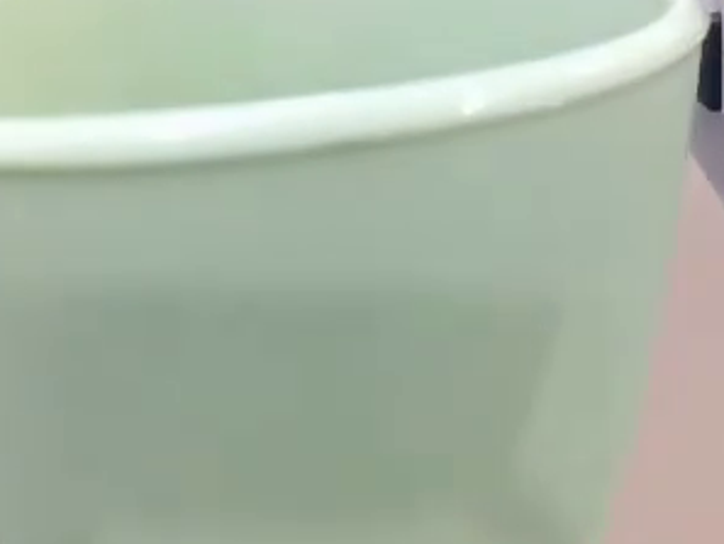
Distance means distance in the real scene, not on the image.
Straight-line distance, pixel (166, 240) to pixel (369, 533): 2.8 cm.
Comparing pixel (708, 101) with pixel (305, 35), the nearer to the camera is pixel (305, 35).
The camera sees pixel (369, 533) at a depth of 6.5 cm.
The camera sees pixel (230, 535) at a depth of 6.4 cm.
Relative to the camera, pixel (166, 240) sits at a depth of 5.1 cm.
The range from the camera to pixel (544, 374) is 6.4 cm.
